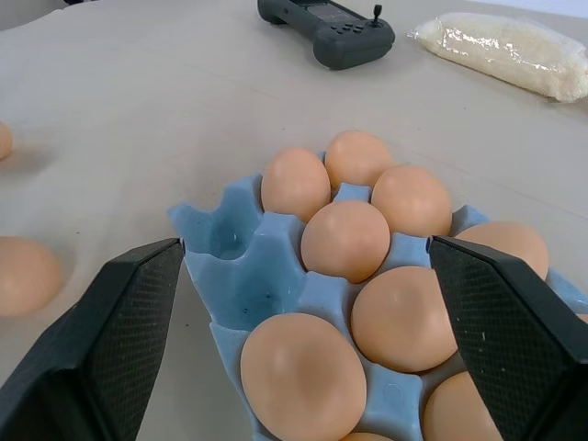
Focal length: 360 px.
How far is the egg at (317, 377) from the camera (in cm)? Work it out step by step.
Actual size ≈ 4.4 cm
Opposite edges: (242, 377), (365, 377)
Size in the image = 365 - 242 = 123 px
Distance = focal length × actual size / size in the image = 360 × 4.4 / 123 = 12.9 cm
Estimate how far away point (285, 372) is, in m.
0.120
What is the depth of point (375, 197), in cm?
18.7
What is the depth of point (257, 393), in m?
0.125
